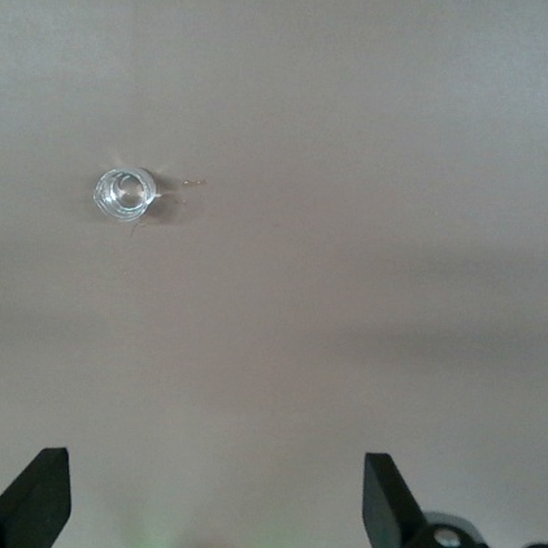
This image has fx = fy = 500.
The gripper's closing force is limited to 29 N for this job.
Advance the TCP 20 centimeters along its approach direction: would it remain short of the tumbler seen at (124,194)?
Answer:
yes
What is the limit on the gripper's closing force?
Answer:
29 N
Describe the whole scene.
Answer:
A small, clear, round object that looks like a glass sits on a plain greyish surface, casting a soft shadow with glints of light beside it. Two dark gripper fingers reach in from the bottom of the picture. The rest of the surface is empty apart from some faint shadows.
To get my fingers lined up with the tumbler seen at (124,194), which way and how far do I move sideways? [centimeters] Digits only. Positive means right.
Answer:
-12.1
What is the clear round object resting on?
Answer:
A plain greyish surface
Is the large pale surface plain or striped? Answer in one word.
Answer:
Plain
